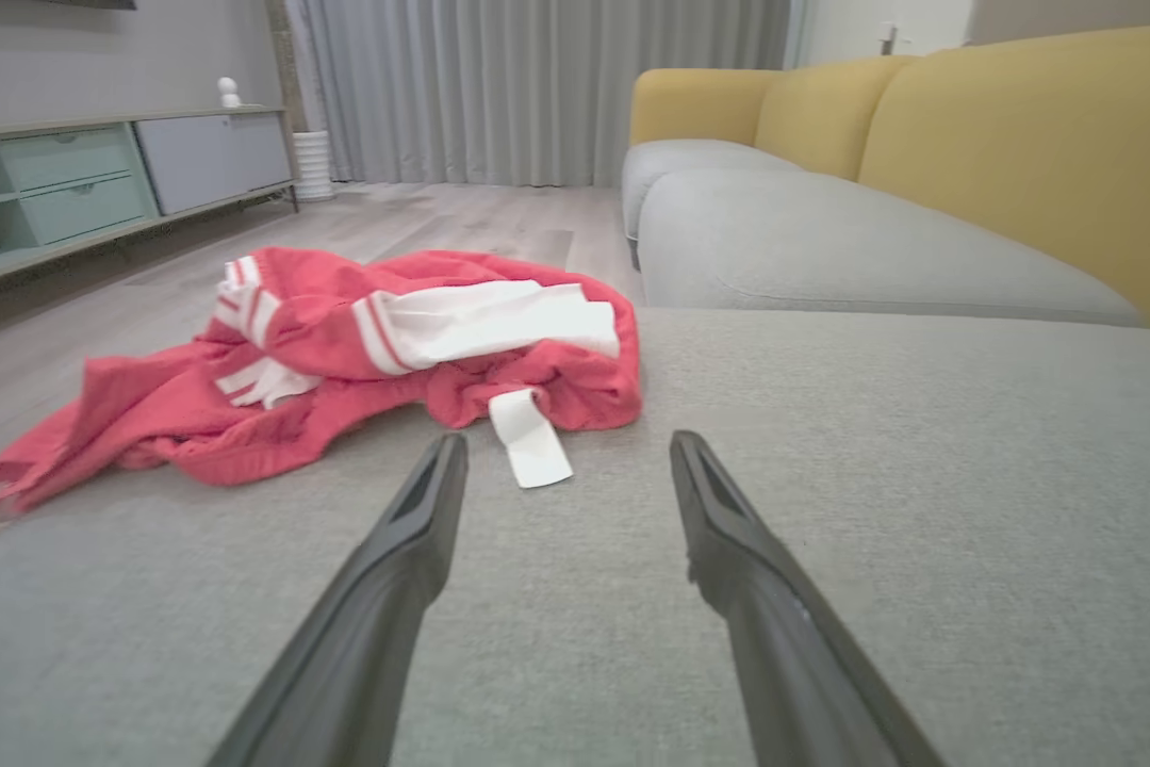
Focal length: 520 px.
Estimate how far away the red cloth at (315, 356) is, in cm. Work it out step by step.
Actual span ≈ 29.6 cm
Endpoints: (82, 391), (632, 309)
Span in pixels = √((632 − 82)² + (391 − 309)²) = 556 px
Distance from the camera = focal length × actual span ÷ span in pixels = 520 × 29.6 ÷ 556 = 27.7 cm
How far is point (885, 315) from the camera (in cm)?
43.3
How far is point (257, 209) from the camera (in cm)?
274.8
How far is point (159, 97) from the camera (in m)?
2.122
